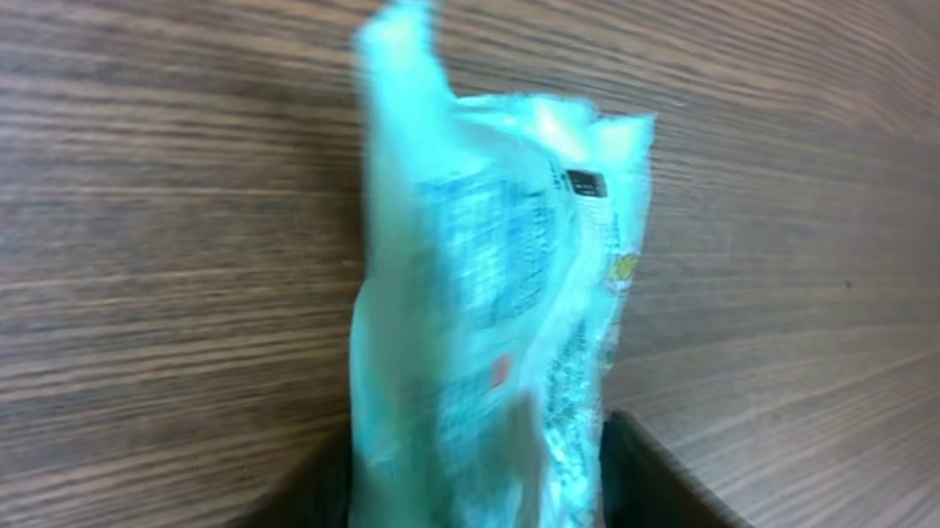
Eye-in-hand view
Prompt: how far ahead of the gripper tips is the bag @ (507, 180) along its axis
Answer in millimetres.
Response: About 21 mm.

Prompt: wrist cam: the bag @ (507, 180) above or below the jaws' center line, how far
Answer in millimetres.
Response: Up: 44 mm.

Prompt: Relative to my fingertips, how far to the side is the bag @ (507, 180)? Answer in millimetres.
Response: Right: 4 mm.

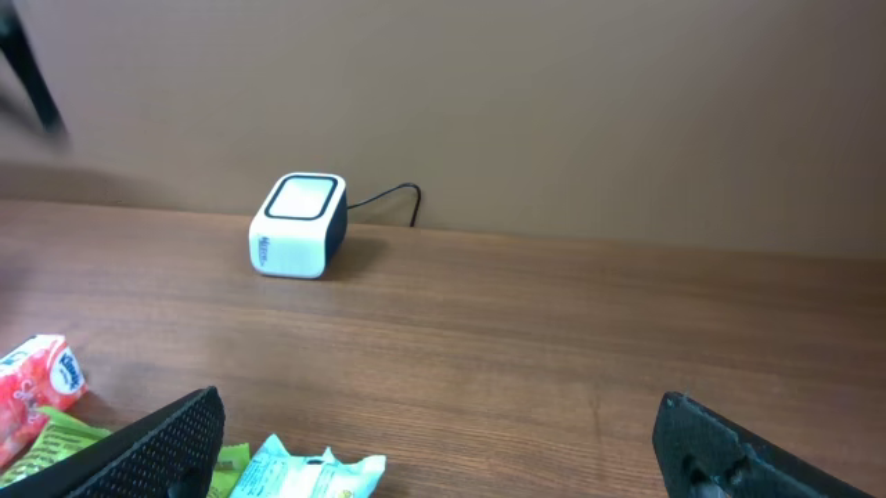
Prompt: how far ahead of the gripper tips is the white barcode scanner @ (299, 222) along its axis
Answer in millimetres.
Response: About 386 mm.

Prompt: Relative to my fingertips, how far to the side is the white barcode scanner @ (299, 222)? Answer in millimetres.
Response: Left: 155 mm.

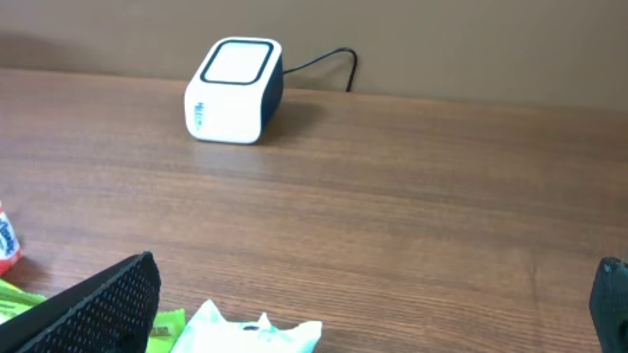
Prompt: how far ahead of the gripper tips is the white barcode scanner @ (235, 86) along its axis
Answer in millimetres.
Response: About 386 mm.

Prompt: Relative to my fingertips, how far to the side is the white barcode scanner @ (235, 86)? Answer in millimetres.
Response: Left: 155 mm.

